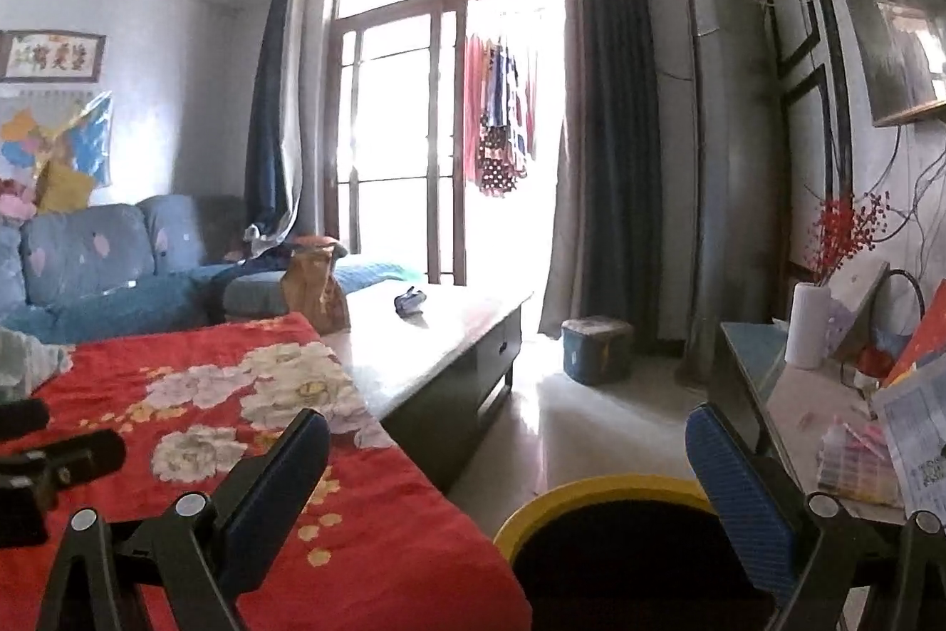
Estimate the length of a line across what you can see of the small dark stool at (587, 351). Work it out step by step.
Real size ≈ 31.3 cm
Endpoints: (563, 351), (632, 351)
Apparent size = 632 - 563 = 69 px
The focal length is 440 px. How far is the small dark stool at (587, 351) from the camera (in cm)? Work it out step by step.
Depth = focal length · real size / apparent size = 440 · 31.3 / 69 = 199.6 cm
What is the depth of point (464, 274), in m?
2.72
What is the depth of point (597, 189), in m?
2.01
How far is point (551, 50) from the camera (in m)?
2.61
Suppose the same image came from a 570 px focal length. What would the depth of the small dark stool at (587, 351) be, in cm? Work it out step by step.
Depth = focal length · real size / apparent size = 570 · 31.3 / 69 = 258.6 cm
